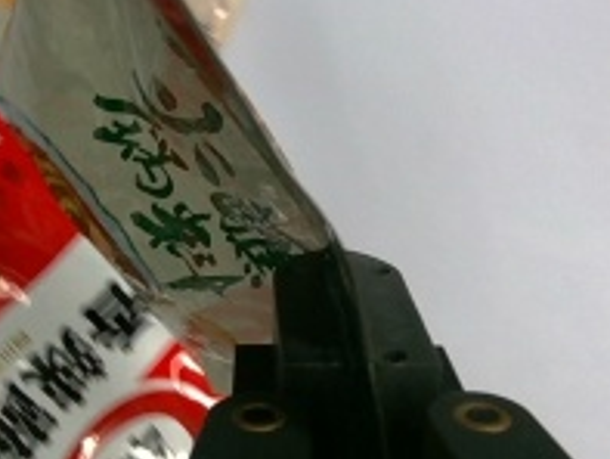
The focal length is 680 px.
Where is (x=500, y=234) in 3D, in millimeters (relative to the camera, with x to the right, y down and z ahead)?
(104, 3, 366)

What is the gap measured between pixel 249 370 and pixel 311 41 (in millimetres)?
272

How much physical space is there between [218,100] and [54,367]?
194mm

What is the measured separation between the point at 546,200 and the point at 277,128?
0.541ft

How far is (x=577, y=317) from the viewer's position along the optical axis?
37.9 cm

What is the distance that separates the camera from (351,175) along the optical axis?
0.333 metres

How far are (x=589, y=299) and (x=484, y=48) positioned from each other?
15.3cm

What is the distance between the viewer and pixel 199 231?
0.124 m

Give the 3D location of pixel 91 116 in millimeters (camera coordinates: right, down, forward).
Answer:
(-37, -19, 116)

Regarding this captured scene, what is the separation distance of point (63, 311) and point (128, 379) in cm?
3.8

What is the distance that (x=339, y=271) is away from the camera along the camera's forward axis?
98 millimetres

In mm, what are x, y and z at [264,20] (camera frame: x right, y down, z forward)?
(-20, -101, 330)

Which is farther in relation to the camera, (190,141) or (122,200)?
(122,200)

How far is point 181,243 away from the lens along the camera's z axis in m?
0.133

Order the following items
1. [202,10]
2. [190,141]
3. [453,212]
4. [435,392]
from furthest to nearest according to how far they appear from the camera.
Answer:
[453,212] > [202,10] > [190,141] > [435,392]

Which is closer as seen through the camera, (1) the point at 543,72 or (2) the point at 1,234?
(2) the point at 1,234

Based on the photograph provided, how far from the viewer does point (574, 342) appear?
37.4 centimetres

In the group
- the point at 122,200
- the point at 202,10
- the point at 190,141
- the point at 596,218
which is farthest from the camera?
the point at 596,218

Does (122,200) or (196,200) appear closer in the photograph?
(196,200)

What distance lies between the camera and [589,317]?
0.383 metres

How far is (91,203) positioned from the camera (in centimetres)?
14.8

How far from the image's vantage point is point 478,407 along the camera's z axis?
0.072 meters

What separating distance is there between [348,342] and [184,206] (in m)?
0.048
